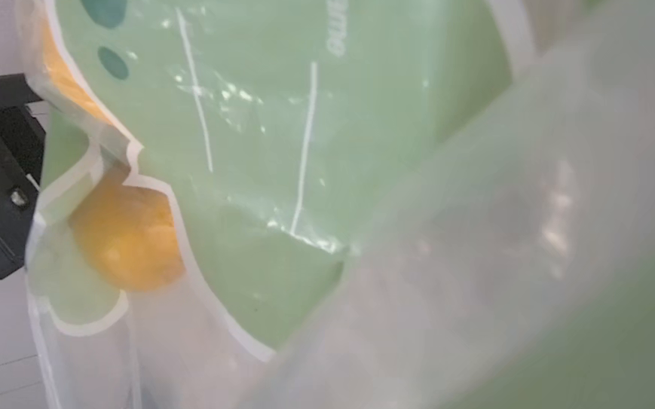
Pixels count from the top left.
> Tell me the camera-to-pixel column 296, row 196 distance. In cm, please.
The depth is 9cm.
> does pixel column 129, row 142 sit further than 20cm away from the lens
No.
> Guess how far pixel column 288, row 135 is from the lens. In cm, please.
That's 9cm.
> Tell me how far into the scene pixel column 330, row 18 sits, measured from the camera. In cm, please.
7cm or so.
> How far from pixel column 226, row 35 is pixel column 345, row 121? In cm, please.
~2cm
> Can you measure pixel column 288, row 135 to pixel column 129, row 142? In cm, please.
roughly 5cm
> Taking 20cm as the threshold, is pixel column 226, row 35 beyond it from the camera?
No.
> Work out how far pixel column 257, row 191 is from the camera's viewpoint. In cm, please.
Close to 10cm.
